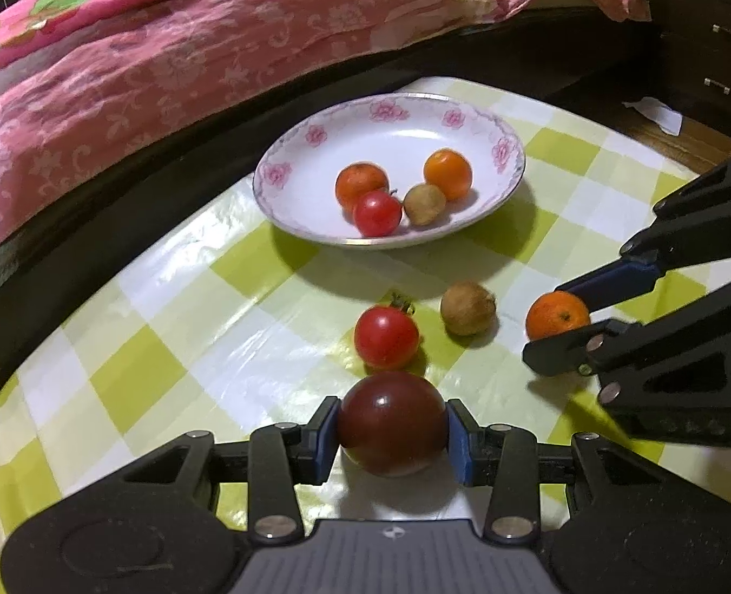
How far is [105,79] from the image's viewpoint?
0.217 m

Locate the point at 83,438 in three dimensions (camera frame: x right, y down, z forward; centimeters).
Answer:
(-17.1, 8.1, 18.6)

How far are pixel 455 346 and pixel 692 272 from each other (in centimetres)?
17.1

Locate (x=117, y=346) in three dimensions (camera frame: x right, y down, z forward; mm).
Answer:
(-164, 31, 228)

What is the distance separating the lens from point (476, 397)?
0.585ft

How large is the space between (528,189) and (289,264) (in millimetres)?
176

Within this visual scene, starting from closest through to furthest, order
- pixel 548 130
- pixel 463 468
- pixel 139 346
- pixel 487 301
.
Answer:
pixel 463 468 < pixel 487 301 < pixel 139 346 < pixel 548 130

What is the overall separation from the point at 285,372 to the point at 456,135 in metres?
0.223

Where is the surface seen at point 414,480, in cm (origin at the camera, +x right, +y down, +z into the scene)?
(2.0, 7.8, 15.7)

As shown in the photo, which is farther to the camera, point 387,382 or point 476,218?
point 476,218

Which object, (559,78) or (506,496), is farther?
(559,78)

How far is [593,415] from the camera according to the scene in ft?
0.526

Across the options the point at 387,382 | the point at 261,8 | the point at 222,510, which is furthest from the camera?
the point at 261,8

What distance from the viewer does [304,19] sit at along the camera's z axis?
0.294 metres

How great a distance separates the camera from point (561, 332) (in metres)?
0.156

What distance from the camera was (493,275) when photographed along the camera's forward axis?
224mm

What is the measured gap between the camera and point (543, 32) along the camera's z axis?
530mm

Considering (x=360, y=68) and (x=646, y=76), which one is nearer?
(x=360, y=68)

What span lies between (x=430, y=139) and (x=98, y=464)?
32.6 centimetres

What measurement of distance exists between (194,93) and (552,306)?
294mm

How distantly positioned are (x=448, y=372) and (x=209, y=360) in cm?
13.1

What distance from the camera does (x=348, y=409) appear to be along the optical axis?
131 millimetres

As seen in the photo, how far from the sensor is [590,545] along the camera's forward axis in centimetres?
4.8
